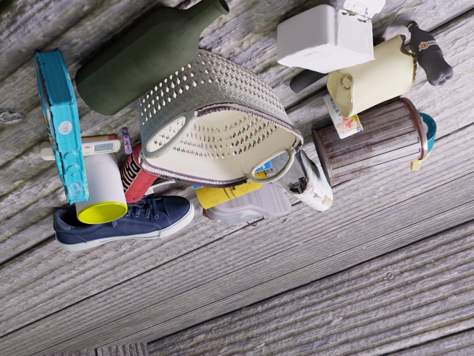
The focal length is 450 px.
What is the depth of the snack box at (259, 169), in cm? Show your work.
Endpoints: (194, 188), (271, 164)
Actual span ~ 15.9 cm
Span in pixels = sqrt((271 - 194)**2 + (188 - 164)**2) = 81 px
Depth = focal length * actual span / span in pixels = 450 * 15.9 / 81 = 88.3 cm
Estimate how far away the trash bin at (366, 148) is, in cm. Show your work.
Endpoints: (317, 154), (423, 123)
Actual span ~ 22.3 cm
Span in pixels = sqrt((423 - 317)**2 + (154 - 123)**2) = 110 px
Depth = focal length * actual span / span in pixels = 450 * 22.3 / 110 = 91.2 cm
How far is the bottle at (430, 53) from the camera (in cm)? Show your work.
Endpoints: (410, 21), (445, 83)
Actual span ~ 10.7 cm
Span in pixels = sqrt((445 - 410)**2 + (83 - 21)**2) = 71 px
Depth = focal length * actual span / span in pixels = 450 * 10.7 / 71 = 67.8 cm
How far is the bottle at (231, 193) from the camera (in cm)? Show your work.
Endpoints: (196, 196), (266, 177)
Actual span ~ 15.5 cm
Span in pixels = sqrt((266 - 196)**2 + (196 - 177)**2) = 73 px
Depth = focal length * actual span / span in pixels = 450 * 15.5 / 73 = 95.5 cm
